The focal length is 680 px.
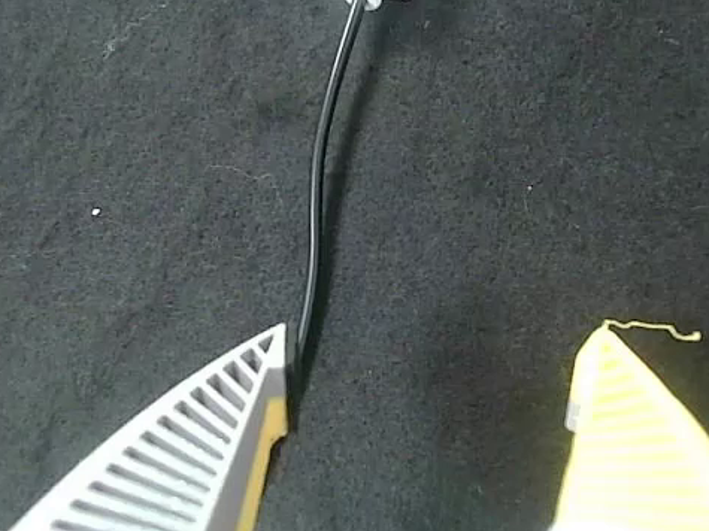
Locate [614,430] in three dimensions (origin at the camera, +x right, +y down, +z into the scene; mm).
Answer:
(40, 25, 108)

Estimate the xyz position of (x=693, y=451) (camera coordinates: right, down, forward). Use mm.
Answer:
(47, 26, 98)

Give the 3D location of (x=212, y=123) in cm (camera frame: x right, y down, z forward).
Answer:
(-4.1, -4.1, 19.3)

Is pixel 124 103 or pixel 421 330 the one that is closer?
pixel 421 330

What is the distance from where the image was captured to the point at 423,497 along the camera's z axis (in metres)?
0.166

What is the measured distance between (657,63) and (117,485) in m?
0.155

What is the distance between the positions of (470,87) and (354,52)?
34 millimetres

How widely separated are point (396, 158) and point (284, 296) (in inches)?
1.86

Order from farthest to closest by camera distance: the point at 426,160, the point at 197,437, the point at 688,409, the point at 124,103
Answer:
1. the point at 124,103
2. the point at 426,160
3. the point at 688,409
4. the point at 197,437

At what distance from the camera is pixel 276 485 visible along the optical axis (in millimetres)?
173

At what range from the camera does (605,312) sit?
0.536ft

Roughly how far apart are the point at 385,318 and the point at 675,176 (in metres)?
0.077

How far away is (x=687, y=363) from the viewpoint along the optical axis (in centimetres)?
15.8

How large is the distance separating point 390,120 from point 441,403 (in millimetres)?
75

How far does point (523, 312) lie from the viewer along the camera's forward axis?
16.7 cm

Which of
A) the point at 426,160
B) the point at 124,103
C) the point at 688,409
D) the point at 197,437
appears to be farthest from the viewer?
the point at 124,103

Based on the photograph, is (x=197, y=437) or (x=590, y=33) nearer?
(x=197, y=437)

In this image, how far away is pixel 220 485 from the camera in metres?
0.091

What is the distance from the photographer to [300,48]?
192 mm

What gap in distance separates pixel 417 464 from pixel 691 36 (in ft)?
0.410

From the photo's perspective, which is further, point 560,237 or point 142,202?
point 142,202

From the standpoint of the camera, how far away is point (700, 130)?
0.543 feet

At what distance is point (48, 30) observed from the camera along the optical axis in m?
0.209
